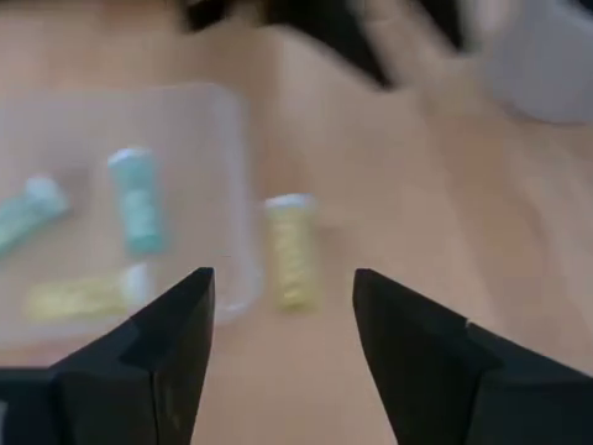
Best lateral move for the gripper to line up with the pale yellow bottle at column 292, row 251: right.
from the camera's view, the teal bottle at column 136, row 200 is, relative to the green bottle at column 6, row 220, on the right.
